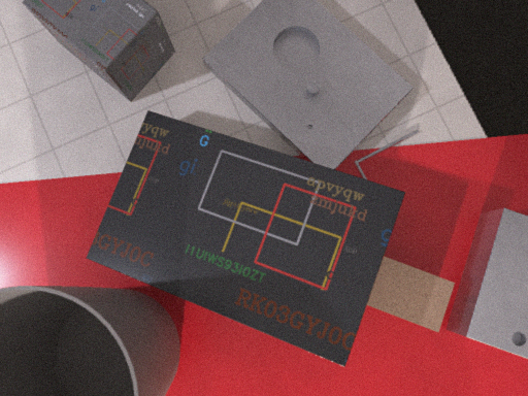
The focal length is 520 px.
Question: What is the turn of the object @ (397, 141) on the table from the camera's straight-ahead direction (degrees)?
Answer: 67°.

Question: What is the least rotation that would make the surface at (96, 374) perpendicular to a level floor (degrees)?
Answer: 90°.

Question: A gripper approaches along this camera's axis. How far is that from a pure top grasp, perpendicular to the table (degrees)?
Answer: 8°.

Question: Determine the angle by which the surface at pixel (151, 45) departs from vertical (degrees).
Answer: 0°.

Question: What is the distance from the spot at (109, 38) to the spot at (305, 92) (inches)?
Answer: 6.6 in.

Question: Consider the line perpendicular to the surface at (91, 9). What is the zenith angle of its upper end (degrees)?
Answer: 0°.

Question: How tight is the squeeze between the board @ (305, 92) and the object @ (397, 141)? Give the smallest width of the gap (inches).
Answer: 0.3 in.

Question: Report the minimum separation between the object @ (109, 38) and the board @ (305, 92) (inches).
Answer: 1.2 in.

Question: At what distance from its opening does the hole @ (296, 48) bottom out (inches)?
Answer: 0.4 in.

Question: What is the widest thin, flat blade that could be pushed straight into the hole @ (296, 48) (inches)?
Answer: 1.6 in.

